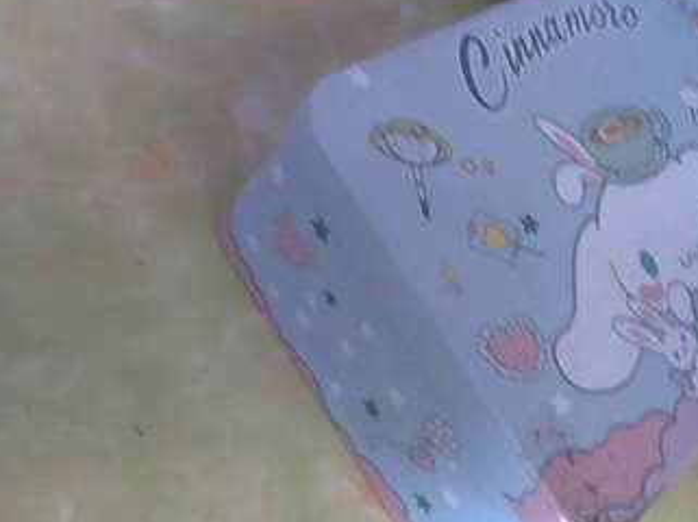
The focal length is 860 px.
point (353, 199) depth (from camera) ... 198mm
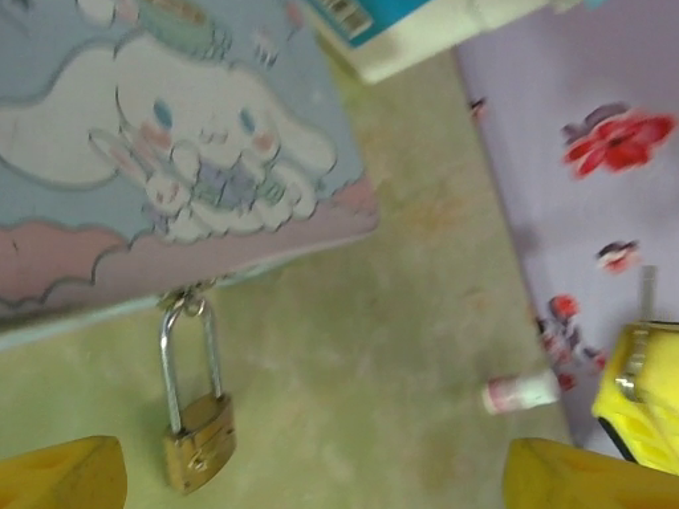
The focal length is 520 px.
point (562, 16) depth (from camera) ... 690mm
